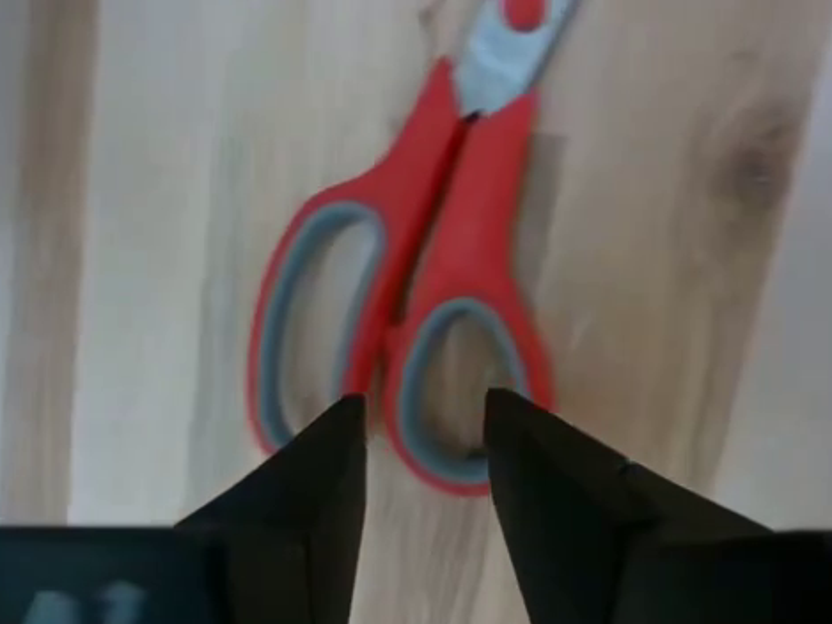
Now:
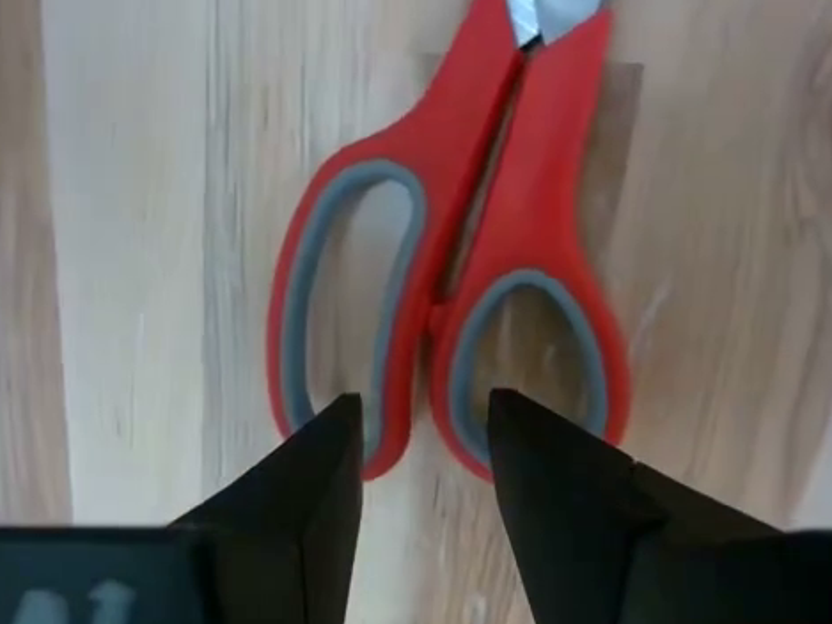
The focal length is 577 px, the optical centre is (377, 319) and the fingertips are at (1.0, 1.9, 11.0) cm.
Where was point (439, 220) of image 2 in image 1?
[395, 251]
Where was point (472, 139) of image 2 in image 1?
[422, 189]
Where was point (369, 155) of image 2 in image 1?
[343, 196]
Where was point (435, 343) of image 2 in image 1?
[389, 360]
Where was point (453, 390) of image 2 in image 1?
[403, 403]
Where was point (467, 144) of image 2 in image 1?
[418, 193]
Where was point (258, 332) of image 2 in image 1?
[241, 348]
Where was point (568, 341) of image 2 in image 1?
[502, 363]
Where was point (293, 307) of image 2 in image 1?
[272, 326]
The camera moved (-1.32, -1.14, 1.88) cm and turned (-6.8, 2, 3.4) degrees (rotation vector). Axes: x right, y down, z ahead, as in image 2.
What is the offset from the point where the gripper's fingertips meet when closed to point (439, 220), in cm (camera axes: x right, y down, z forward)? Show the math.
Same point in image 1: (395, 251)
Lens distortion: small
With the camera's turn undone = (395, 251) rotated by (6.8, -2, -3.4) degrees = (369, 180)
Parallax in x = 369 - 439 = -70 px
Pixels from centre = 369 - 377 = -8 px
Depth = (focal length × move right - pixels from centre × move ahead) / parallax = (577 × (-1.32) - (-8) × 1.88) / (-70) = (-761.64 - (-15.04)) / (-70) = -746.6 / (-70) = 10.7 cm
Right of the camera = (x - centre x) × depth / focal length = (439 - 377) × 10.7 / 577 = 1.1 cm
Down from the camera = (y - centre y) × depth / focal length = (220 - 319) × 10.7 / 577 = -1.8 cm
From the fingertips = (right, down, depth) - fingertips = (1.1, -1.8, 10.7) - (1.0, 1.9, 11.0) = (0.1, -3.7, -0.3) cm
Between the fingers? no
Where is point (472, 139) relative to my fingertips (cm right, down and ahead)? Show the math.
Same point in image 1: (422, 189)
Lens distortion: small
With the camera's turn undone = (422, 189) rotated by (6.8, -2, -3.4) degrees = (393, 113)
Parallax in x = 393 - 472 = -79 px
Pixels from centre = 393 - 377 = 16 px
Depth = (focal length × move right - pixels from centre × move ahead) / parallax = (577 × (-1.32) - 16 × 1.88) / (-79) = (-761.64 - 30.08) / (-79) = -791.72 / (-79) = 10.0 cm
Right of the camera = (x - centre x) × depth / focal length = (472 - 377) × 10.0 / 577 = 1.6 cm
Down from the camera = (y - centre y) × depth / focal length = (139 - 319) × 10.0 / 577 = -3.1 cm
From the fingertips = (right, down, depth) - fingertips = (1.6, -3.1, 10.0) - (1.0, 1.9, 11.0) = (0.6, -5.0, -1.0) cm
Between the fingers? no
